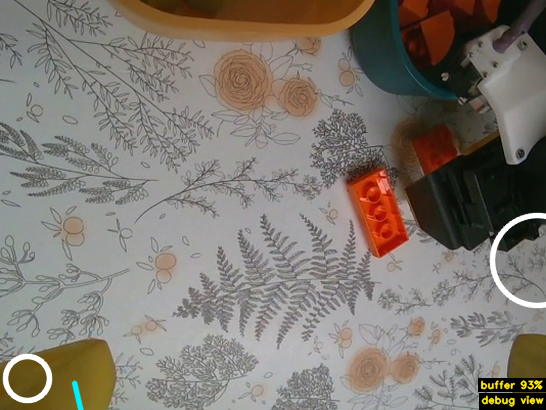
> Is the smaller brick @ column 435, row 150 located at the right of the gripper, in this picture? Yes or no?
Yes
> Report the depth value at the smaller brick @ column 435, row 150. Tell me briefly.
Somewhere near 32.6 cm.
